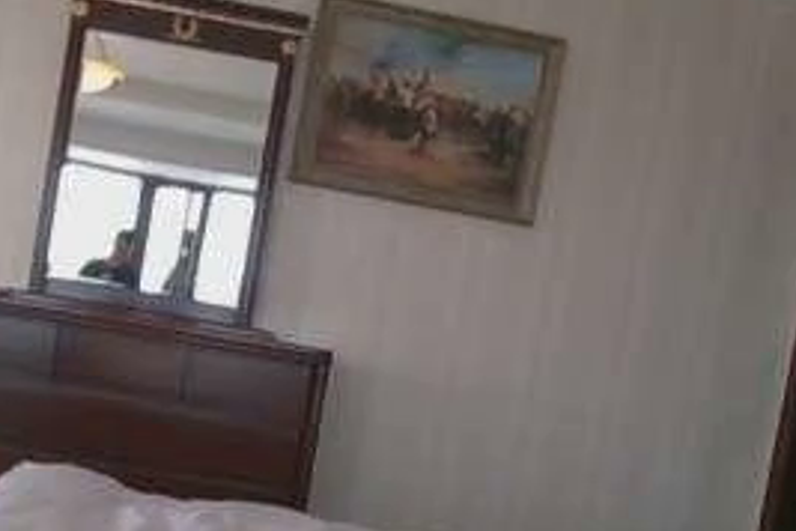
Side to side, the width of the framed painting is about 0.8 m.
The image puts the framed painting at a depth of 3.7 m.
